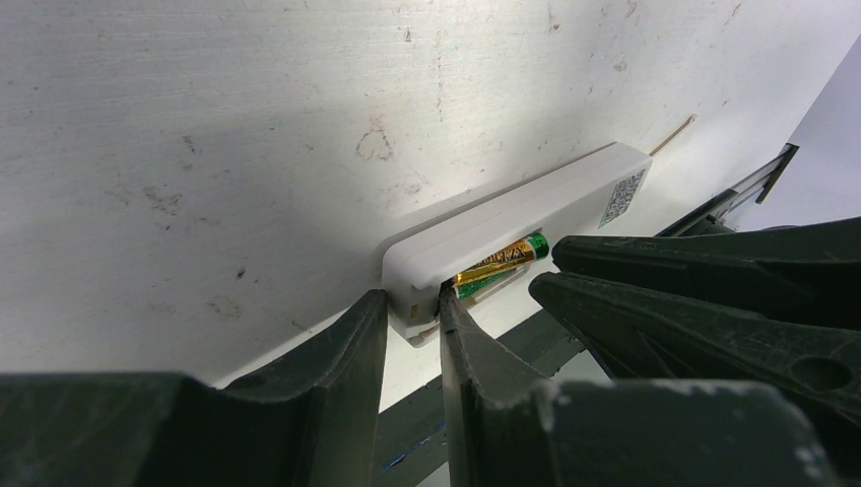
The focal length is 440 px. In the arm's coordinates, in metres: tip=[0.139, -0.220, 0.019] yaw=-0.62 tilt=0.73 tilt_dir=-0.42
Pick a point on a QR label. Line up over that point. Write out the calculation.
QR label: pixel (625, 188)
Spot straight below the gripper: (412, 298)
Gap right in the image ≈ 0.120 m
Gap up in the image ≈ -0.004 m
Image right, in the arm's axes = (cos(yaw), sin(yaw)) = (cos(-0.62), sin(-0.62)) = (0.814, -0.581)
Image up, in the arm's axes = (-sin(yaw), cos(yaw)) = (0.581, 0.814)
Move = gap right · image right + gap up · image up = 0.120 · (0.814, -0.581) + (-0.004) · (0.581, 0.814) = (0.095, -0.073) m
Goal = tip + move = (0.139, -0.220) + (0.095, -0.073) = (0.234, -0.293) m
Length of the move = √(0.095² + (-0.073)²) = 0.120 m
Lined up before the move (within 0.02 m)? 0.120 ≥ 0.02, so no
